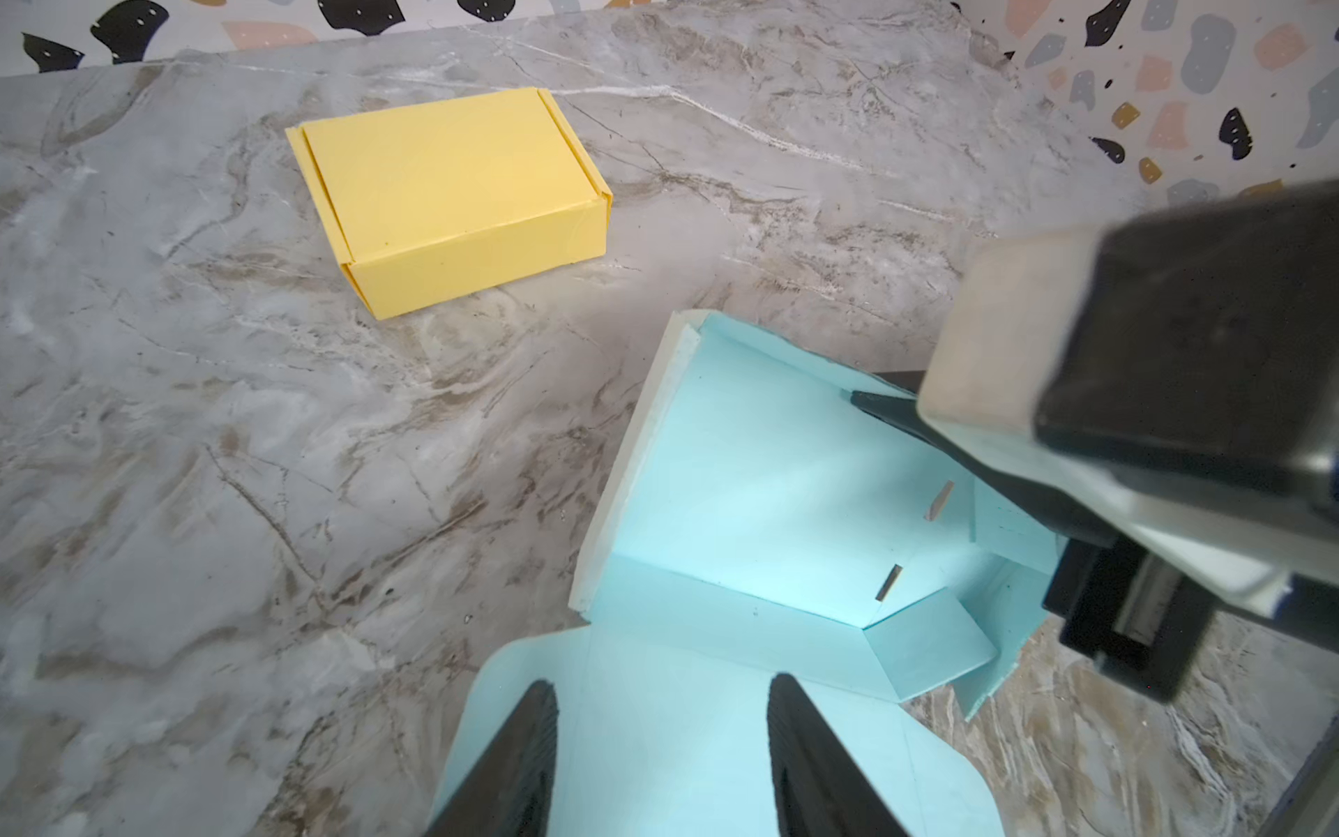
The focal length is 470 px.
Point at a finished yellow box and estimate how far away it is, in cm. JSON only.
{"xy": [448, 196], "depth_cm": 26.4}
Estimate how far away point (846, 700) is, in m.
0.185
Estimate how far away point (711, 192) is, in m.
0.364
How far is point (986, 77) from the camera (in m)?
0.498
